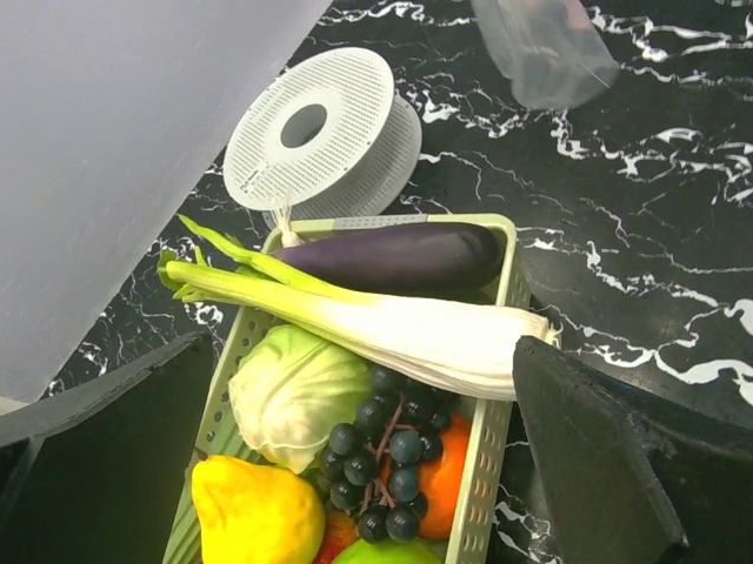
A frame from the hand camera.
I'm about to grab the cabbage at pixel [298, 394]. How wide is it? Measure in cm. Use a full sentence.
A grasp on the cabbage at pixel [298, 394] requires a jaw opening of about 7.1 cm.
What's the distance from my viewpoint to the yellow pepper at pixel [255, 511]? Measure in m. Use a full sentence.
From where the picture was taken, the yellow pepper at pixel [255, 511] is about 0.288 m away.
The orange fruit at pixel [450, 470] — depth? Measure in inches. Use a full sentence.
The distance from the camera to the orange fruit at pixel [450, 470] is 11.5 in.
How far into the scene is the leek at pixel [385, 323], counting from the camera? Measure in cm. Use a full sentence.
The estimated depth of the leek at pixel [385, 323] from the camera is 26.5 cm.
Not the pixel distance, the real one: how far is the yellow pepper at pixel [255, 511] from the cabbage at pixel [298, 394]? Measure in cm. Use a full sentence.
Measured in 3D, the distance from the yellow pepper at pixel [255, 511] to the cabbage at pixel [298, 394] is 7.0 cm.
